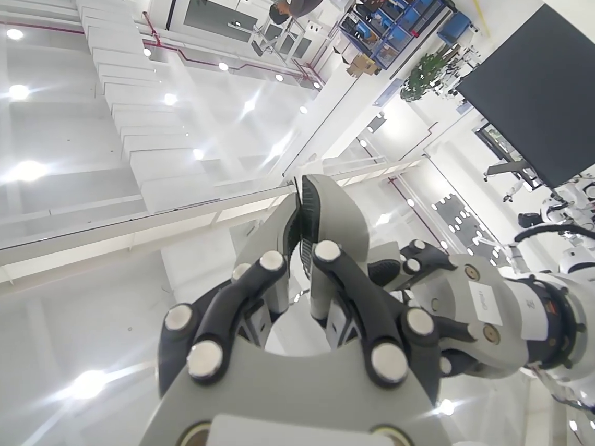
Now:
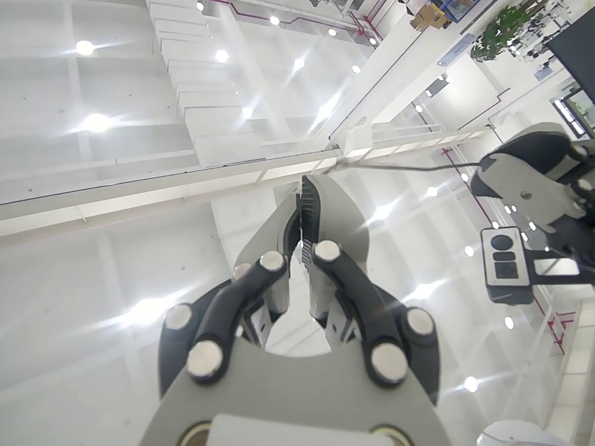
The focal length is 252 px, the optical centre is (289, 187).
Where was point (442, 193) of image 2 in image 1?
[393, 219]
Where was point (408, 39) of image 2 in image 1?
[347, 83]
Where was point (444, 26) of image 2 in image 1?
[376, 73]
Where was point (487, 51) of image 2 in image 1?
[413, 93]
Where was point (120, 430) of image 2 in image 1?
out of view
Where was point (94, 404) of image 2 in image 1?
out of view
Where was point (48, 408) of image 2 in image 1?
out of view
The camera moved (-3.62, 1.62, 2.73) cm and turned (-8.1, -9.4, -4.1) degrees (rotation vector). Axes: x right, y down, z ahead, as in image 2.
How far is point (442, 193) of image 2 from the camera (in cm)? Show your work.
Match in image 1: (393, 219)
Lens distortion: small
With the camera's turn undone = (393, 219) rotated by (8.1, 9.4, 4.1) degrees = (442, 194)
Parallax in y = 194 - 193 = 1 px, too small to triangulate
Depth: about 922.0 cm
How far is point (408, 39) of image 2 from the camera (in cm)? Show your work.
Match in image 1: (347, 83)
Lens distortion: small
With the camera's turn undone = (347, 83) rotated by (8.1, 9.4, 4.1) degrees = (409, 37)
Parallax in y = 37 - 39 = -2 px, too small to triangulate
Depth: about 547.8 cm
